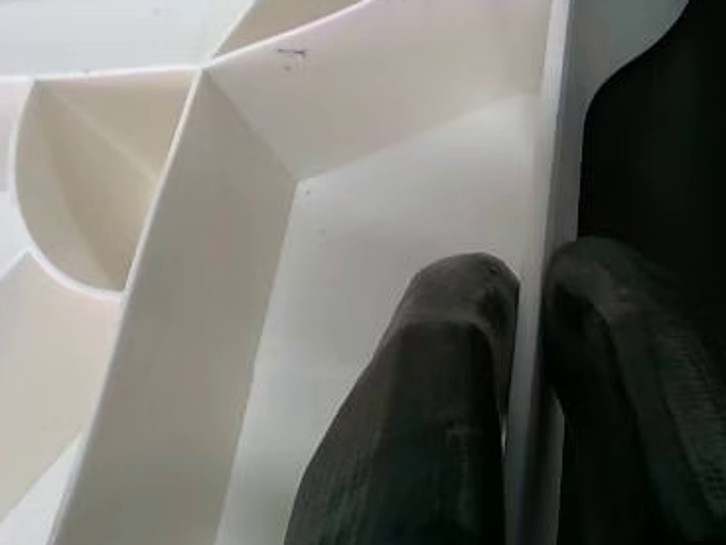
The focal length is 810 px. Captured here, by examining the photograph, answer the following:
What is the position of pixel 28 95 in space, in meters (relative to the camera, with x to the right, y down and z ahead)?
(-0.061, -0.032, 0.152)

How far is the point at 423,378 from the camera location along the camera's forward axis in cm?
6.8

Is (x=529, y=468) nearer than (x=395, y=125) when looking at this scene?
Yes

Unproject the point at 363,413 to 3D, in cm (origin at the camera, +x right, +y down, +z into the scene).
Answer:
(0.0, 1.2, 6.8)

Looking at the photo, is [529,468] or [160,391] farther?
[160,391]

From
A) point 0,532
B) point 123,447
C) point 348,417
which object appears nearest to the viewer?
point 348,417

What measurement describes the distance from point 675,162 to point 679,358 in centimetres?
7.8

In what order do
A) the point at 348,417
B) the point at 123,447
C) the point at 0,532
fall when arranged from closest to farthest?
1. the point at 348,417
2. the point at 123,447
3. the point at 0,532

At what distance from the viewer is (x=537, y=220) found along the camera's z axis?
0.093m

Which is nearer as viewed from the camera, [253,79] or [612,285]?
[612,285]

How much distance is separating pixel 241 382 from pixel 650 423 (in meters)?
0.091

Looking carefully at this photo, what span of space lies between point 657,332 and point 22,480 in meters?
0.121

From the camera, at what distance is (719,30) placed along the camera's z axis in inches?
5.51

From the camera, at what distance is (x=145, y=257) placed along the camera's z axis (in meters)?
0.121

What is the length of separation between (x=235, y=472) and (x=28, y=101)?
0.077 m

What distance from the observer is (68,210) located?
0.493 feet

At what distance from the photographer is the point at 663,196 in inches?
5.18

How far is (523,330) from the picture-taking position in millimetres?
86

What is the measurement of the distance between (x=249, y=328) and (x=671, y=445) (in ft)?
0.314

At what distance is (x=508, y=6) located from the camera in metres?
0.126

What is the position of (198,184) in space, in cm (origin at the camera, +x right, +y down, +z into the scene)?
(-2.7, -1.5, 13.6)

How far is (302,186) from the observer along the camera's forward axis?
161mm
